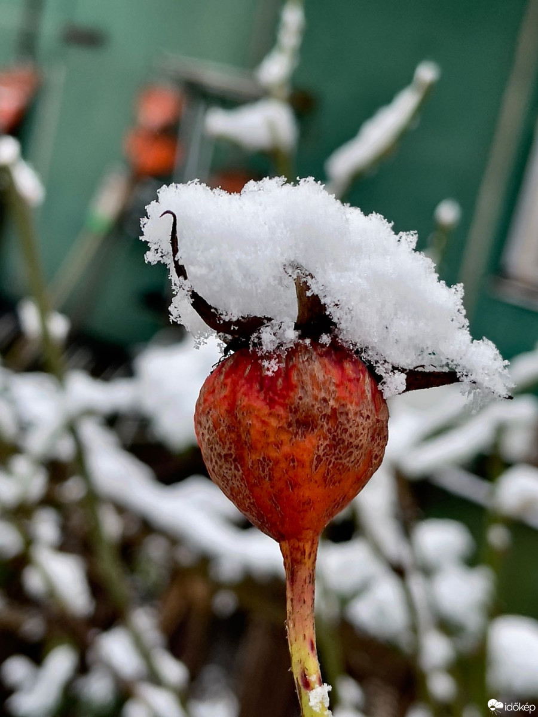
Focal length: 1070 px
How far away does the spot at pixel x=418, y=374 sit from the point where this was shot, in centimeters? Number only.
10.2
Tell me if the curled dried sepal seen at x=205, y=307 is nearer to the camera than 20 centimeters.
Yes
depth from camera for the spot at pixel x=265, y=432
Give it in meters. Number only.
0.094
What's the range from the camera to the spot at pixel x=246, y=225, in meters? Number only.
0.096
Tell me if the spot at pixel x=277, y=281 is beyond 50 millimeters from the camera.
Yes
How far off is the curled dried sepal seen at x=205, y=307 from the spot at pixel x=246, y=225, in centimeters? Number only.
0.9
